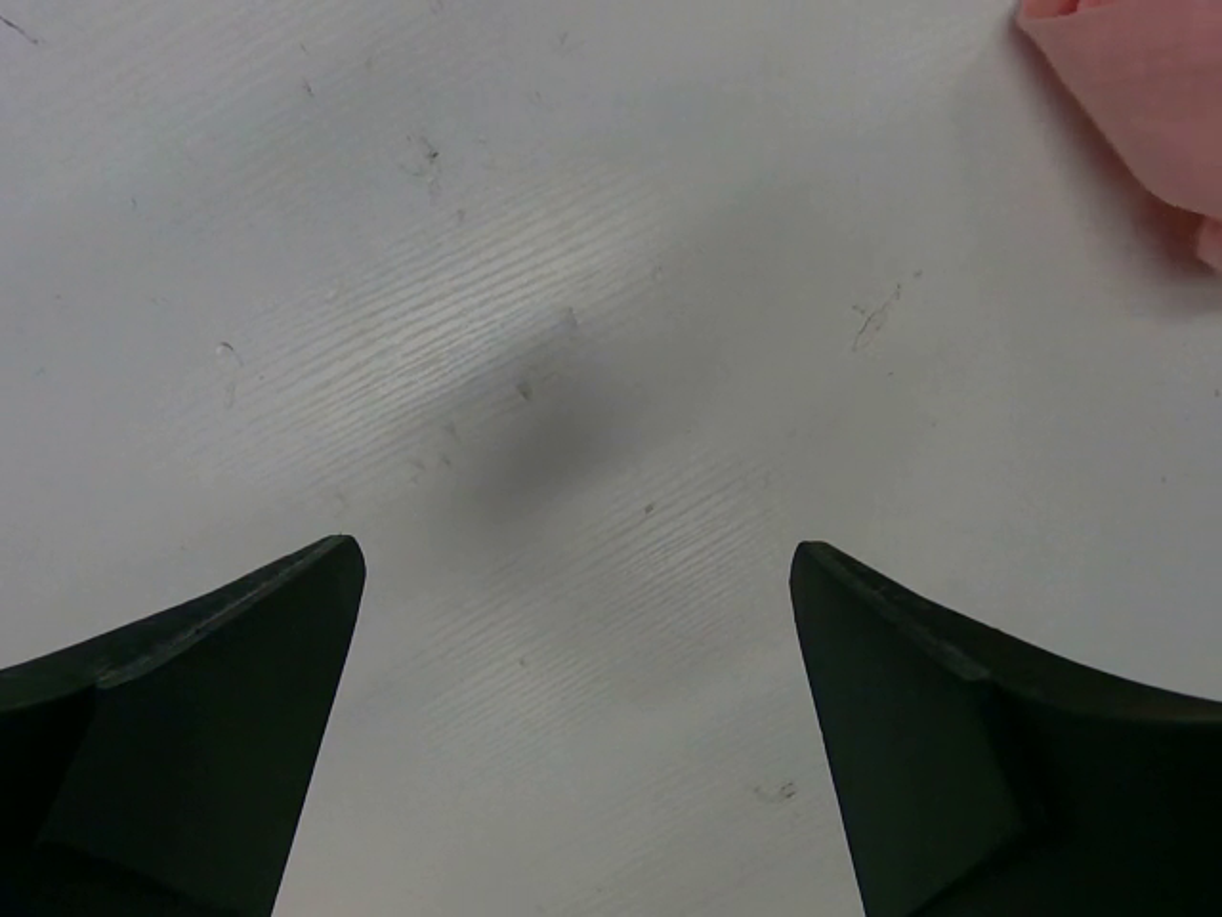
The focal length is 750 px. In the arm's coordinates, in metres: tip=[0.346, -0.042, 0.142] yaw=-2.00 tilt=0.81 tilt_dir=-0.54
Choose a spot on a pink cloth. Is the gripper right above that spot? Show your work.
Pink cloth: pixel (1138, 62)
Spot straight below the gripper: (551, 490)
Offset right in the image ≈ 0.196 m
Offset up in the image ≈ 0.146 m
Image right, in the arm's axes = (cos(yaw), sin(yaw)) = (cos(-2.00), sin(-2.00)) = (-0.416, -0.909)
Image up, in the arm's axes = (-sin(yaw), cos(yaw)) = (0.909, -0.416)
Move = offset right × image right + offset up × image up = 0.196 × (-0.416, -0.909) + 0.146 × (0.909, -0.416) = (0.051, -0.239) m
New position = tip + move = (0.346, -0.042) + (0.051, -0.239) = (0.397, -0.281) m
Distance to move = √(0.051² + (-0.239)²) = 0.244 m
Lined up (within 0.02 m)? 0.244 ≥ 0.02, so no
